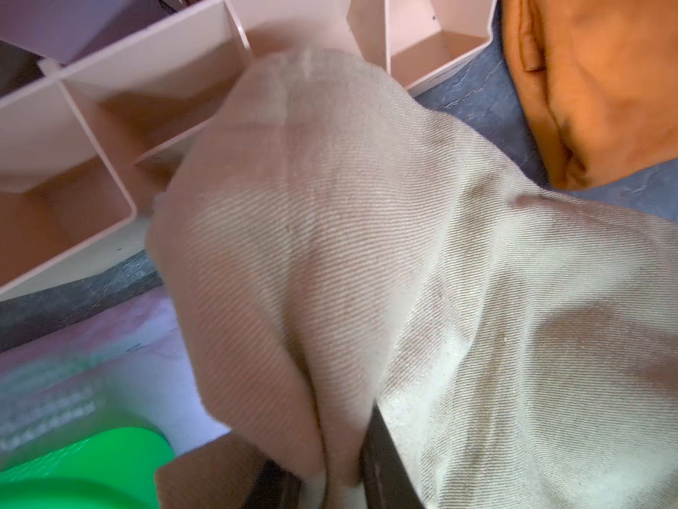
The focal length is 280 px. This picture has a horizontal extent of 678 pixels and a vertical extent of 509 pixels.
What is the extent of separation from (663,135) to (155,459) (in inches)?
18.91

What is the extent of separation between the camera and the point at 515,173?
0.18 m

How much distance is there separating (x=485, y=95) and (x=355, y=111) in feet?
0.73

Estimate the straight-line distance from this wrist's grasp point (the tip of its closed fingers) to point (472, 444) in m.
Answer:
0.10

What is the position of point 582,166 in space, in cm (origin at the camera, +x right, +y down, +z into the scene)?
(20.6, -7.0, 24.6)

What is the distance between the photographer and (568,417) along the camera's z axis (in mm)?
153

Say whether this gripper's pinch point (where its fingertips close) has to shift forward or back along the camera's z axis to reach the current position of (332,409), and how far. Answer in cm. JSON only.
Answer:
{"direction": "back", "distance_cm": 2.6}

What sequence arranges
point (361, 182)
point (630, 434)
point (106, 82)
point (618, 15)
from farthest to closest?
1. point (618, 15)
2. point (630, 434)
3. point (106, 82)
4. point (361, 182)

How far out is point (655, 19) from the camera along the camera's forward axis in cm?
25.0

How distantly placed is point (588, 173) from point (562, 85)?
0.07 metres

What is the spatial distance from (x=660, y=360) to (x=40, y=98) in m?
0.33

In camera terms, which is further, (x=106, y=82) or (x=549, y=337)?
(x=549, y=337)

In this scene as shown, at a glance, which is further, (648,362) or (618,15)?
(618,15)

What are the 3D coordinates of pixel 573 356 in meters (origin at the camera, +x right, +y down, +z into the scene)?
(0.129, 0.052, 0.161)

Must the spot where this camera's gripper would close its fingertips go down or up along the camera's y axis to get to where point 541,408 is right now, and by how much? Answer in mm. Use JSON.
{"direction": "down", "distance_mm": 27}

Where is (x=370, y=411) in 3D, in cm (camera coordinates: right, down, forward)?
(0.8, 3.7, 7.2)

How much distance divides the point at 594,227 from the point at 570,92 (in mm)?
128

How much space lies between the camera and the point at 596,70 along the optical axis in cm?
23.9

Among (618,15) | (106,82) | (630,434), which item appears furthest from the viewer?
(618,15)

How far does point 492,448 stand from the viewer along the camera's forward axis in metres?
0.15

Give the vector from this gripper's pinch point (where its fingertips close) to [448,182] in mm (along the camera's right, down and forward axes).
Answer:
(49, -79, 27)

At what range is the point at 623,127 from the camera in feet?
0.80

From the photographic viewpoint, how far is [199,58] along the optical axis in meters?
0.15

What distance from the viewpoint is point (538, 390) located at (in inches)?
6.19

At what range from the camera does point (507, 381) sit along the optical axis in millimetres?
155

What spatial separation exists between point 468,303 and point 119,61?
0.656ft

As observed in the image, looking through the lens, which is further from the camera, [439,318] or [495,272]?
[495,272]
